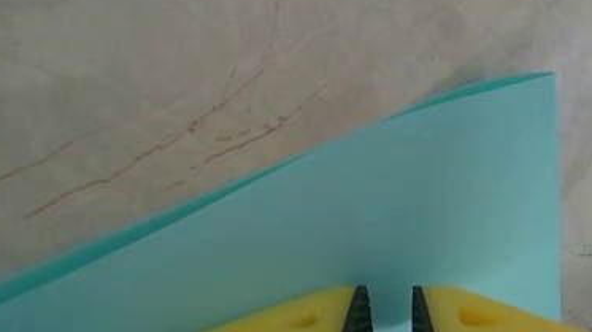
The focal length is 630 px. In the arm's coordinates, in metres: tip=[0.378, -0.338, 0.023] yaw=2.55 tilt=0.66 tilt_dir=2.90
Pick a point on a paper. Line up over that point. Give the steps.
Paper: at (438, 196)
Going straight down, the gripper lands at: (380, 311)
Error right in the image ≈ 0.011 m
Error up in the image ≈ 0.016 m
Image right, in the arm's axes = (cos(yaw), sin(yaw)) = (cos(2.55), sin(2.55)) = (-0.830, 0.558)
Image up, in the arm's axes = (-sin(yaw), cos(yaw)) = (-0.558, -0.830)
Move = error right × image right + error up × image up = 0.011 × (-0.830, 0.558) + 0.016 × (-0.558, -0.830) = (-0.018, -0.007) m
New position = tip + move = (0.378, -0.338) + (-0.018, -0.007) = (0.360, -0.345) m
Distance to move = √((-0.018)² + (-0.007)²) = 0.019 m
Lined up before the move (within 0.02 m)? 0.019 < 0.02, so yes
